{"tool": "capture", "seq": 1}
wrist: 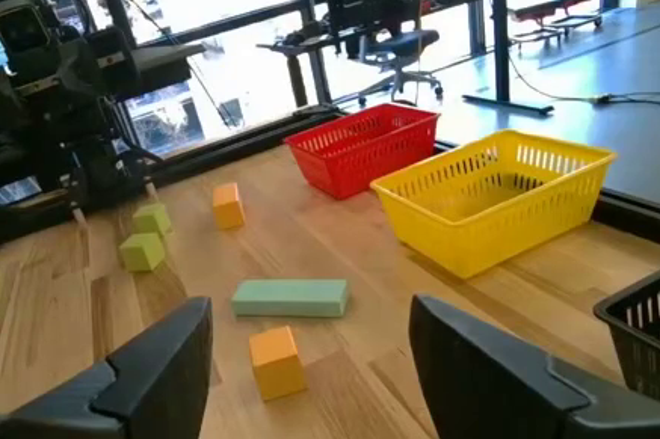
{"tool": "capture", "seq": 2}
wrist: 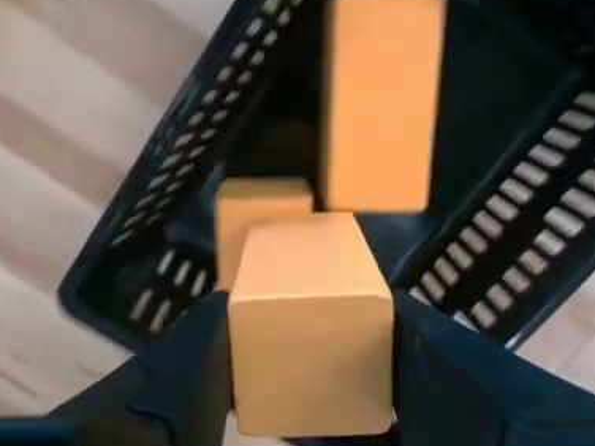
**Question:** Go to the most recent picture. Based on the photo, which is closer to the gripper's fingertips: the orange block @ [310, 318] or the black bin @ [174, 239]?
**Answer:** the orange block

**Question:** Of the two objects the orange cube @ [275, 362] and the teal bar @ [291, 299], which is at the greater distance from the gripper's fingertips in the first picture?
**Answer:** the teal bar

